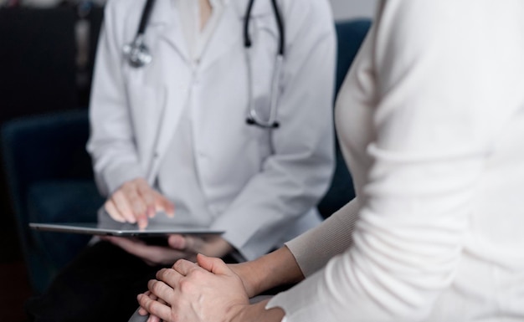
* **far object the tablet seen at (121,229) vs the stethoscope chest piece seen at (137,53):** the stethoscope chest piece
* **depth at point (449,70):** 3.2 feet
* **camera depth of point (389,141):** 3.3 feet
